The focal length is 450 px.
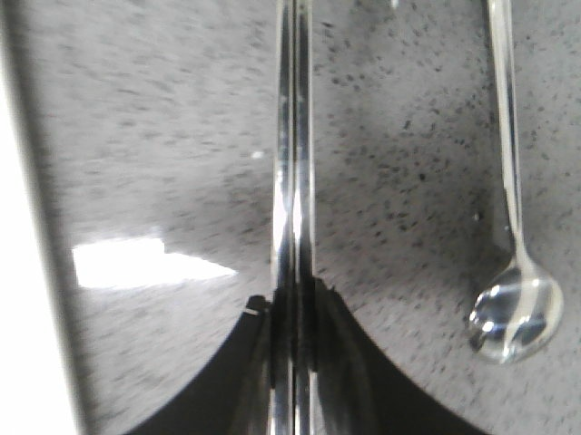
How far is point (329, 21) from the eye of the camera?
0.16m

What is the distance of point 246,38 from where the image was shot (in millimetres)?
160

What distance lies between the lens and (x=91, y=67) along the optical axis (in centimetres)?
16.0

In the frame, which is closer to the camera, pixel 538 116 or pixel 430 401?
pixel 430 401

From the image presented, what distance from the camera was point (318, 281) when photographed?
0.12 m

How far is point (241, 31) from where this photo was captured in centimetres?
16.0

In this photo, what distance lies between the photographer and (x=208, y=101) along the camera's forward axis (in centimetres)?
16.4

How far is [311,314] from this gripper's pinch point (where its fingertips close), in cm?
0.5

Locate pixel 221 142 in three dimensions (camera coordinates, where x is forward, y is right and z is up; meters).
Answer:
(0.166, -0.025, 0.024)

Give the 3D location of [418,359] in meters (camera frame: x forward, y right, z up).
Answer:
(0.183, 0.053, -0.062)

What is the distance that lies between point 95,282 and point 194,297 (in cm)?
3.8

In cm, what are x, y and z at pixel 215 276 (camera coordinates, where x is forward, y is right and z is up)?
(17.5, -2.8, -2.7)

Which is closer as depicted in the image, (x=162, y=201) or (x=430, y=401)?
(x=430, y=401)

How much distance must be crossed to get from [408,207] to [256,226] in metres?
0.06

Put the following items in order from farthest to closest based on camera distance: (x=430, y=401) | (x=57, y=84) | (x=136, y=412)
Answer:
(x=136, y=412) → (x=57, y=84) → (x=430, y=401)

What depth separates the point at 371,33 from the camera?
6.34 inches

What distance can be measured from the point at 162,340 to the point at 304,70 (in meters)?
0.12

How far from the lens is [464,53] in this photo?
6.42 inches

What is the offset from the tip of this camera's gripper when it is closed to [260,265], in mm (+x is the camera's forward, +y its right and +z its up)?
(58, -14, 9)

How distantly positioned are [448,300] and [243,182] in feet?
0.31

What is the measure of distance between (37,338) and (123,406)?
4.3 centimetres

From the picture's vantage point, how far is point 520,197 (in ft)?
0.57

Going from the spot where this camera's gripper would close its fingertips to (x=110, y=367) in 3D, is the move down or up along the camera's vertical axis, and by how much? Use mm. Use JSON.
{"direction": "down", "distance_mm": 32}

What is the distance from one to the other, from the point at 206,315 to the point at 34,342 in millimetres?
67

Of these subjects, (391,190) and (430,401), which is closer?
(430,401)

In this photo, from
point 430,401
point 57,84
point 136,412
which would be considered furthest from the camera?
point 136,412

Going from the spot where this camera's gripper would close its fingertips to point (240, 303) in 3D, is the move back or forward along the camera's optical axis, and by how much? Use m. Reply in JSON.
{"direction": "forward", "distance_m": 0.060}
